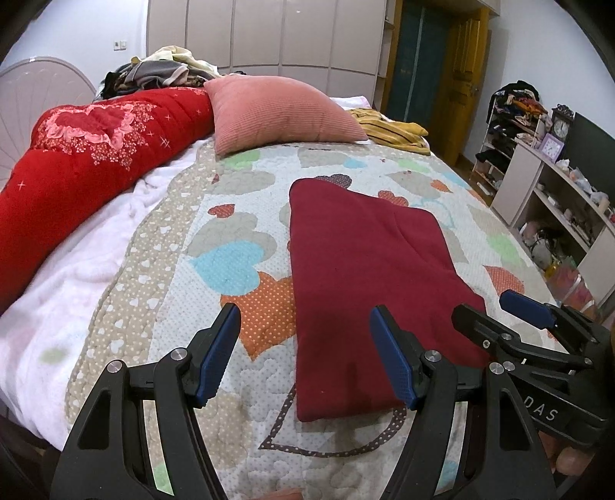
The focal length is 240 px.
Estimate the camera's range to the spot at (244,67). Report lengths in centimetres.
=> 150.8 centimetres, roughly.
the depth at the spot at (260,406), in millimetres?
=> Looks like 163 millimetres.
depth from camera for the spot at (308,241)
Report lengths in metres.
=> Looks like 0.228 metres.
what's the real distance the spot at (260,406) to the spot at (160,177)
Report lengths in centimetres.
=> 48.3 centimetres
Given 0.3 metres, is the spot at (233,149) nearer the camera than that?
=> No.
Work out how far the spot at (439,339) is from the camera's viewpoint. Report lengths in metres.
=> Roughly 0.154 metres.
